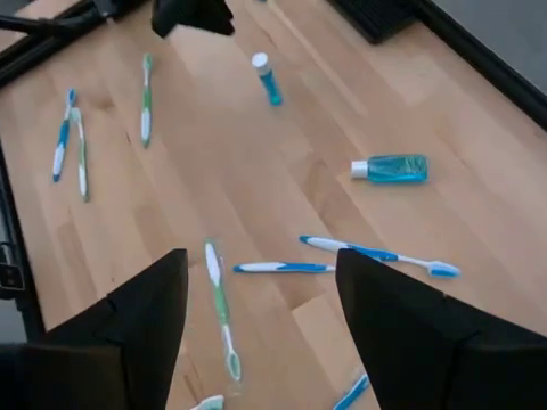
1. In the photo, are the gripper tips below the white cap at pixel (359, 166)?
yes
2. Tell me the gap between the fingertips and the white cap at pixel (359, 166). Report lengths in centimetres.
40.8
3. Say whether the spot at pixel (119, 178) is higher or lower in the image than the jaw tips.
higher
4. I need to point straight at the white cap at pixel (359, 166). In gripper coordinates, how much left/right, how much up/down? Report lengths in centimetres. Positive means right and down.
[15.5, 7.1]
